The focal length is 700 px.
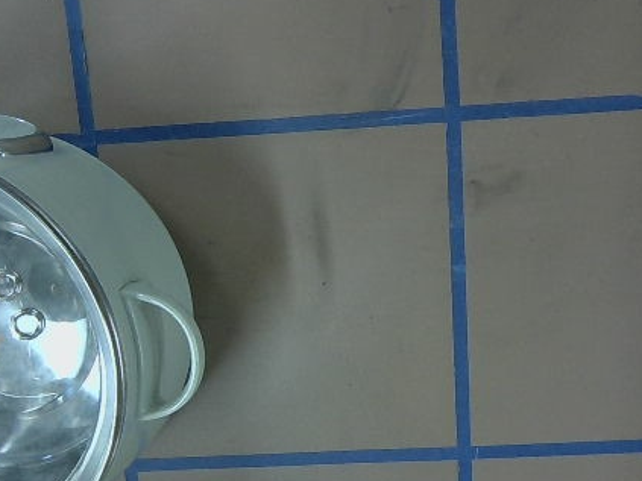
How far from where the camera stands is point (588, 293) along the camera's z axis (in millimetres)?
467

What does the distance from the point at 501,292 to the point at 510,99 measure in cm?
13.0

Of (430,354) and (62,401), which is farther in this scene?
(430,354)

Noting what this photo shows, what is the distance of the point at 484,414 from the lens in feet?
1.611

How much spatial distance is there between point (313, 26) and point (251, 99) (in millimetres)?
63

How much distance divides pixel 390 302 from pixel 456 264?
0.052m

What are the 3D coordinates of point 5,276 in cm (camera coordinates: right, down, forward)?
(-19.8, 2.3, 45.9)

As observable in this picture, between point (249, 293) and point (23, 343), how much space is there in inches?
5.71

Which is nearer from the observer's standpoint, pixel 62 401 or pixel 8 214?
pixel 8 214

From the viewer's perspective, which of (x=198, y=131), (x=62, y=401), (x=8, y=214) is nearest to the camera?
(x=8, y=214)

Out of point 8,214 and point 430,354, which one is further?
point 430,354

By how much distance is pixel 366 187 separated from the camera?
472 millimetres

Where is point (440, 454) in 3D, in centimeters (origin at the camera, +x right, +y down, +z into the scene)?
(8.6, 15.4, 50.1)

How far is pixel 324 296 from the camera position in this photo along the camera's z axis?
49.0 centimetres

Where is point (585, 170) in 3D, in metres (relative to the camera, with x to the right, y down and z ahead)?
(0.175, -0.046, 0.452)

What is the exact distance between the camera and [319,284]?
48.8cm

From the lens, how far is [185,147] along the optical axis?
0.482m

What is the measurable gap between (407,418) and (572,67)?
0.871 ft

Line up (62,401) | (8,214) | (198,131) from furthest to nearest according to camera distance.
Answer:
(198,131) > (62,401) > (8,214)

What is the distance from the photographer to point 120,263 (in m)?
0.398

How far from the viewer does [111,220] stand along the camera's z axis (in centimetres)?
41.3

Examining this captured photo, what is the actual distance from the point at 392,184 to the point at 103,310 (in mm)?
201

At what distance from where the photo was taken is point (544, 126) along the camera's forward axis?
0.450m
